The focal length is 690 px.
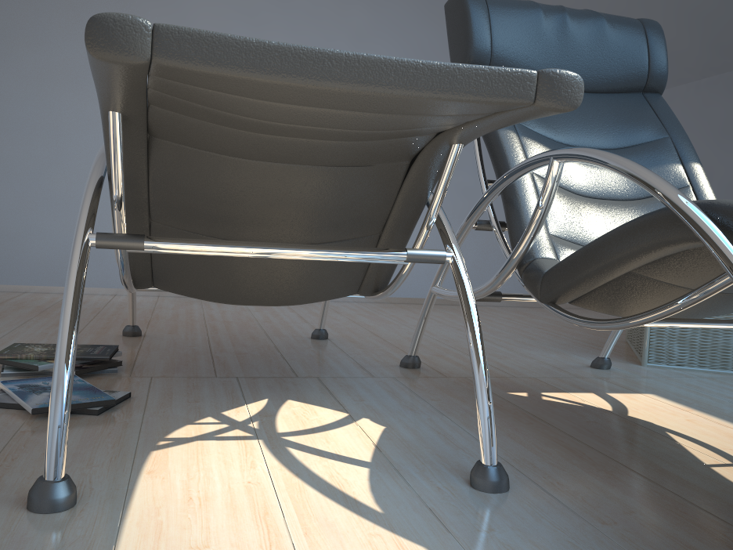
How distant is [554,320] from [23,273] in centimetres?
316

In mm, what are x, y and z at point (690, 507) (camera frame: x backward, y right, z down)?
(-1260, 586, 420)

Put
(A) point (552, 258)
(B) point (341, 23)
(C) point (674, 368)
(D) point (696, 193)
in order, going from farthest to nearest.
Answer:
1. (B) point (341, 23)
2. (C) point (674, 368)
3. (D) point (696, 193)
4. (A) point (552, 258)

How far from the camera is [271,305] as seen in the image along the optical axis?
185 centimetres

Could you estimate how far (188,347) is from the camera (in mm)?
2585

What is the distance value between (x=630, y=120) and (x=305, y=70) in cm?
165

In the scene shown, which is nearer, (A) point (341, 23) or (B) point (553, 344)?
(B) point (553, 344)

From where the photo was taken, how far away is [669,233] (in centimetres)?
120

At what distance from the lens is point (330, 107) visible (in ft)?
3.12

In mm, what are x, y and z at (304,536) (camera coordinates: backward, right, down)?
(-1052, -94, 395)

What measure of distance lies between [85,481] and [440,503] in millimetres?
623

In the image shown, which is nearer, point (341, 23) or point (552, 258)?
point (552, 258)

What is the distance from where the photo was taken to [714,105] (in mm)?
4096

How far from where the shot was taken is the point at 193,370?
218cm

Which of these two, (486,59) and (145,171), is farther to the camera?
(486,59)

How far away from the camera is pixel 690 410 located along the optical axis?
2.03m

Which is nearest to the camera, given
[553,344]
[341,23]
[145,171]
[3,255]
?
[145,171]

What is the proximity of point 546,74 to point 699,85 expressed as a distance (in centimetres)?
389

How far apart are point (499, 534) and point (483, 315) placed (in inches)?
125

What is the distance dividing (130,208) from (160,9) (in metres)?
3.09

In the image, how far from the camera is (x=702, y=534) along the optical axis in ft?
3.75

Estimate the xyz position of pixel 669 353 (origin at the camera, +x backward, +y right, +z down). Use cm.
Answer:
(-272, 119, 31)

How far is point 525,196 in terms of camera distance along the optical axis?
183 cm
